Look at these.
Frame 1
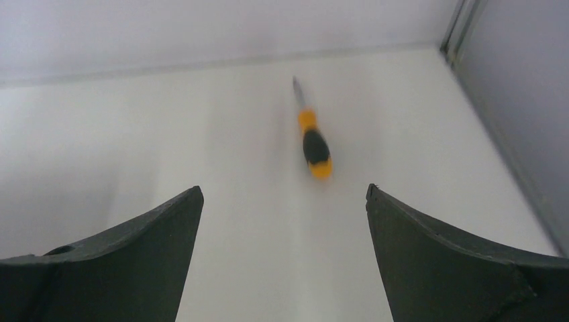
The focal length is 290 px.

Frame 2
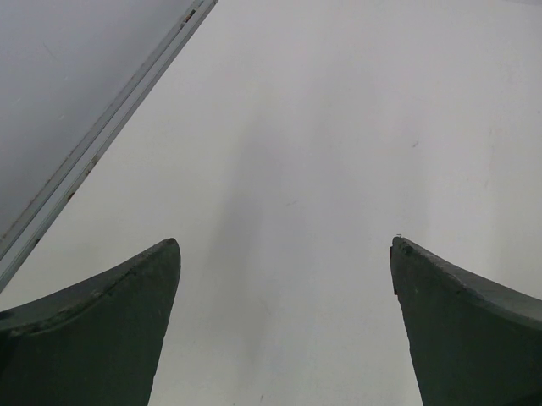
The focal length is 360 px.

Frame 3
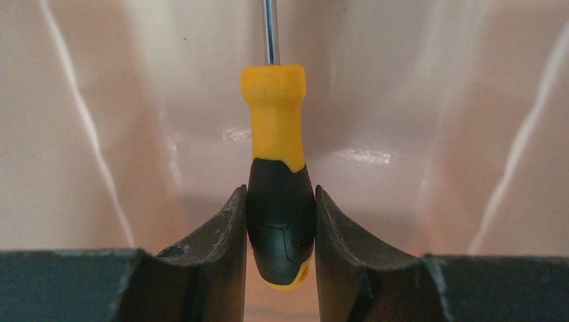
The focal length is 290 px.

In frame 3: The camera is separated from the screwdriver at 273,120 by 4.5 inches.
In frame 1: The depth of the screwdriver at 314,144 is 13.8 inches.
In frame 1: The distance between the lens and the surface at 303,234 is 12.7 inches.
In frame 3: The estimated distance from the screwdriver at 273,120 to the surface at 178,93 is 2.9 inches.
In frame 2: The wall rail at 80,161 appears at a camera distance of 13.0 inches.
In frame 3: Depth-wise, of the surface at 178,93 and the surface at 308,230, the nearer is the surface at 308,230.
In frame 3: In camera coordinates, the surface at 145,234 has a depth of 7.1 inches.
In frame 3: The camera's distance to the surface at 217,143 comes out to 6.8 inches.
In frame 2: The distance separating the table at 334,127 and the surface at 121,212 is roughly 7.1 inches.
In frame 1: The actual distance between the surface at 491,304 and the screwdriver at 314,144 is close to 11.6 inches.
